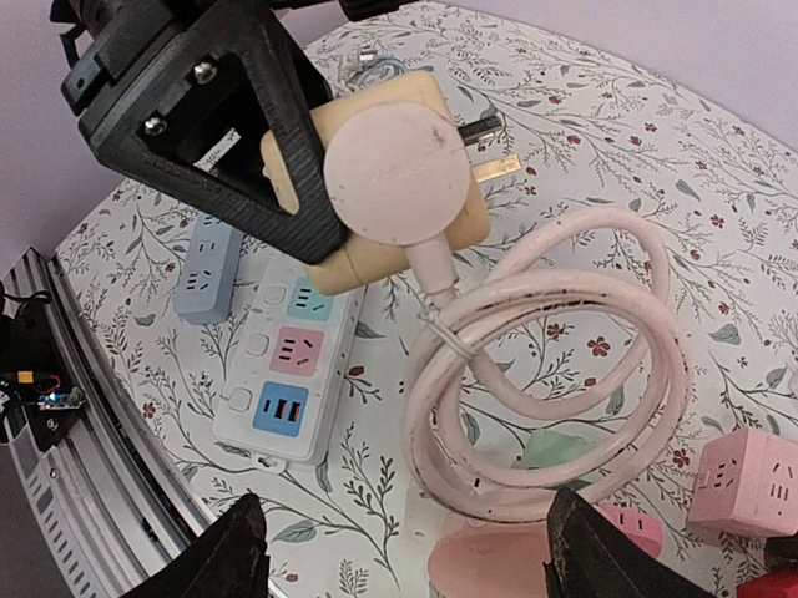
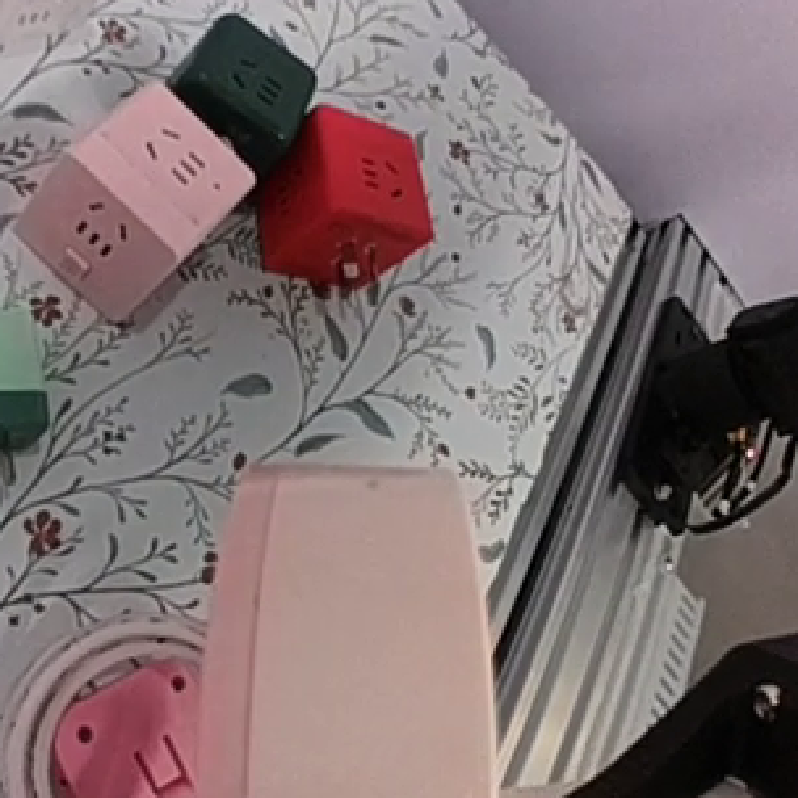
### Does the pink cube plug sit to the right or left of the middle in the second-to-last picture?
right

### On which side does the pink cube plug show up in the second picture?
left

